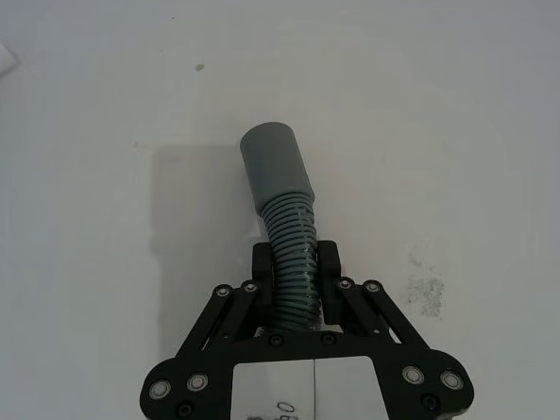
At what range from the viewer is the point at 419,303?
0.165m

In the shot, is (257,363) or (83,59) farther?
(83,59)

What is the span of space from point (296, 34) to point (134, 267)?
0.157 meters

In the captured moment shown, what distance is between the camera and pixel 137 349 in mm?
163

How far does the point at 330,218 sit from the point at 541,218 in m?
0.105

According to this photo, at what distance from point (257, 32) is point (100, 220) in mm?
137

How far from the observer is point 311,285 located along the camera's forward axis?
0.156m

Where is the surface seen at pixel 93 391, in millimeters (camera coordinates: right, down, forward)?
(-81, 78, 158)

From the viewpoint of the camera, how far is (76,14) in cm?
22.4

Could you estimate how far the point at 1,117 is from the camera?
19.9 centimetres

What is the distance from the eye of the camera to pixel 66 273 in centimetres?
17.3

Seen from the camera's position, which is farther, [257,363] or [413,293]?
[413,293]

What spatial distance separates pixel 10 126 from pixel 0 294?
0.291 ft

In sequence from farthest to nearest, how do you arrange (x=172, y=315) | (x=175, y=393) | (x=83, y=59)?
(x=83, y=59) → (x=172, y=315) → (x=175, y=393)

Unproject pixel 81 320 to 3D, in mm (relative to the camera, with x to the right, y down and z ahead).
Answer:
(-91, 50, 168)

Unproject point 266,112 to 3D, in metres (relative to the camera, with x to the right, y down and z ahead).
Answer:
(-0.007, -0.052, 0.198)

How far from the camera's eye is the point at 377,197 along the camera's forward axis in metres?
0.184

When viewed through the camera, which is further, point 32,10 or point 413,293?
point 32,10

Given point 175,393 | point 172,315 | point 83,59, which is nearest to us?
point 175,393

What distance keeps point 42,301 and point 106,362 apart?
42mm

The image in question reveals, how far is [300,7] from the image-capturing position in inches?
8.83

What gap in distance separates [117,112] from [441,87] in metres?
0.177

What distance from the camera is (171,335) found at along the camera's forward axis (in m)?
0.165
